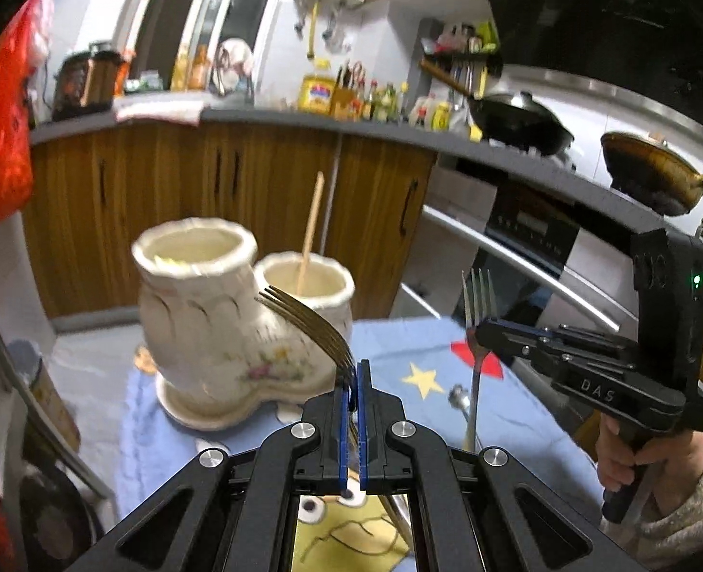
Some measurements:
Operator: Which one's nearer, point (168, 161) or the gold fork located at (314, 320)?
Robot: the gold fork located at (314, 320)
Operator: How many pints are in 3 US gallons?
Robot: 24 pints
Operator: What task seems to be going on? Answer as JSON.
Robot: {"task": "sorting cutlery into a ceramic holder"}
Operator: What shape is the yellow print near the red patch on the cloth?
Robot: A five-pointed star
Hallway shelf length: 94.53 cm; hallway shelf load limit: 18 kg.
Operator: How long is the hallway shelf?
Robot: The hallway shelf is 94.53 cm long.
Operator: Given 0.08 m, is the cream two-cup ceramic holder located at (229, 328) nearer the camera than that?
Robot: no
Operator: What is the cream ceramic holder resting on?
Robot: The cream ceramic holder is resting on a blue patterned cloth.
